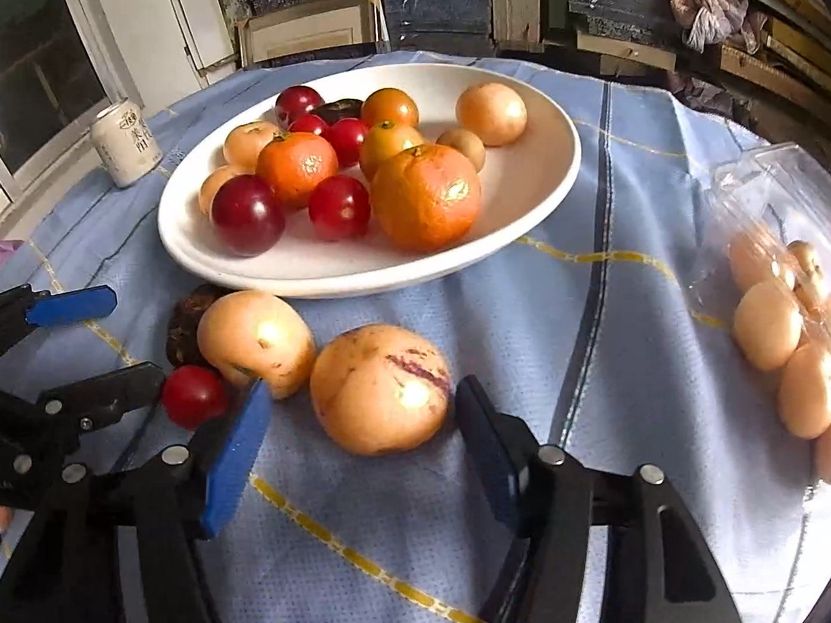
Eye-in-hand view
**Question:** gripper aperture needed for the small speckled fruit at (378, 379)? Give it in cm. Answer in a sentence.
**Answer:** A gripper closing on the small speckled fruit at (378, 379) needs an opening of about 4.3 centimeters.

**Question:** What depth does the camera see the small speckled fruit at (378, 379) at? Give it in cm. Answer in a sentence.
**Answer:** The depth of the small speckled fruit at (378, 379) is 10.1 centimeters.

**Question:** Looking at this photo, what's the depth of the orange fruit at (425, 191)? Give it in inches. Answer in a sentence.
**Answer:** The orange fruit at (425, 191) has a depth from the camera of 5.4 inches.

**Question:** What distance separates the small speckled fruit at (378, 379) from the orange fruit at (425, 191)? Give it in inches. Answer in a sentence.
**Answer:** The Euclidean distance from the small speckled fruit at (378, 379) to the orange fruit at (425, 191) measures 3.0 inches.

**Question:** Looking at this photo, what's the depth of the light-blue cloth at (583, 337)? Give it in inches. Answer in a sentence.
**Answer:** The light-blue cloth at (583, 337) lies at roughly 5.0 inches from the camera.

